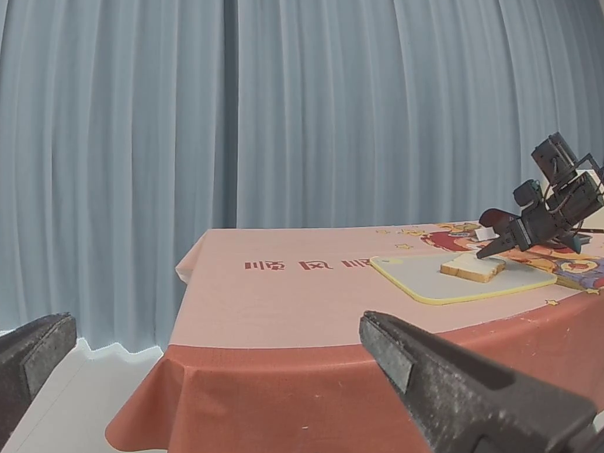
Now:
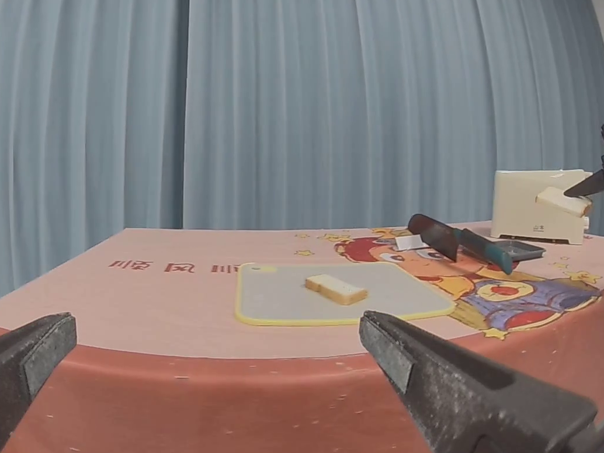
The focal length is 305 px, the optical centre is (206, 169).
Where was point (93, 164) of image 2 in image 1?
[139, 164]
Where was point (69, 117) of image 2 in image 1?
[111, 116]
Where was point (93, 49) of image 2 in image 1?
[137, 46]
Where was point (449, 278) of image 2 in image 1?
[535, 259]
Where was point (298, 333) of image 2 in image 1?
[472, 305]
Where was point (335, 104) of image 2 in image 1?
[377, 106]
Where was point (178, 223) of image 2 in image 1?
[231, 222]
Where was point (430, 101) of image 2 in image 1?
[462, 103]
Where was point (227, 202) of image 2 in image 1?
[278, 202]
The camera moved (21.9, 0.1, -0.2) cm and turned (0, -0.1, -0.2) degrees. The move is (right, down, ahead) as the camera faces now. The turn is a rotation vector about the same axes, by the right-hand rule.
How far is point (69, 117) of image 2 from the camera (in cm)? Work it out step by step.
In image 1: (111, 116)
Lens distortion: too large to triangulate
Estimated depth: about 136.6 cm
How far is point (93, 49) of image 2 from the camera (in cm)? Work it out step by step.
In image 1: (137, 46)
Lens distortion: too large to triangulate
Estimated depth: about 132.0 cm
